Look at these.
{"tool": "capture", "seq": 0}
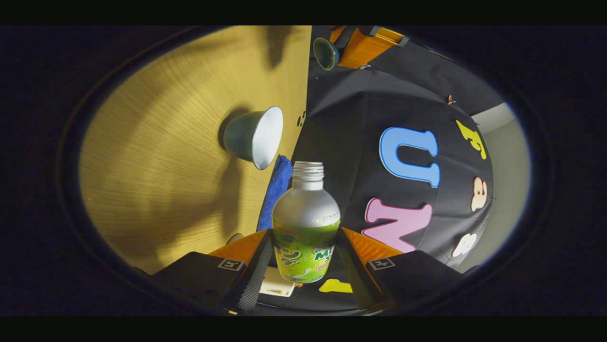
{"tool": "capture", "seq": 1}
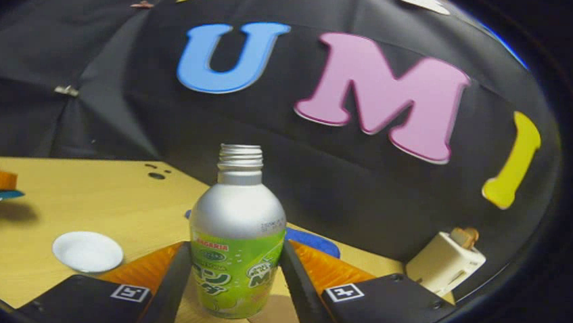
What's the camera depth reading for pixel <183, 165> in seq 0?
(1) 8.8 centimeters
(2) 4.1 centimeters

(1) 8.8 centimeters

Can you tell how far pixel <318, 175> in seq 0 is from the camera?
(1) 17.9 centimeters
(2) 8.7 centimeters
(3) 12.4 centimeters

(3) 12.4 centimeters

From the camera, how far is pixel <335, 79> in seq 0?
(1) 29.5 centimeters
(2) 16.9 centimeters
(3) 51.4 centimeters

(3) 51.4 centimeters

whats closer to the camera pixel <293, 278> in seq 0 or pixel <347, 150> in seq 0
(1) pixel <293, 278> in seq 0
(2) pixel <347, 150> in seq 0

(1) pixel <293, 278> in seq 0

